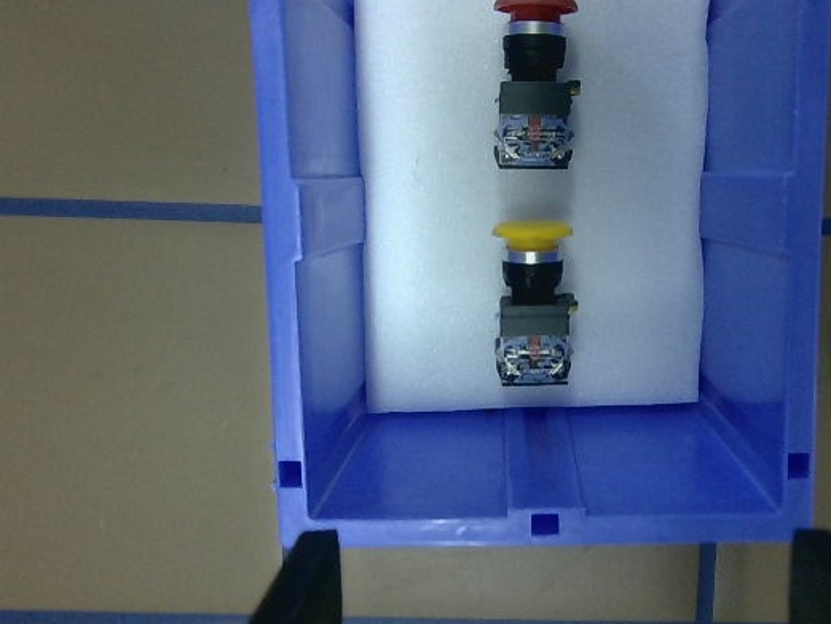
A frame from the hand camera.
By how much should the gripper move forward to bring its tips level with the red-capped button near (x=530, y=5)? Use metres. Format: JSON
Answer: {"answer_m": 0.186}
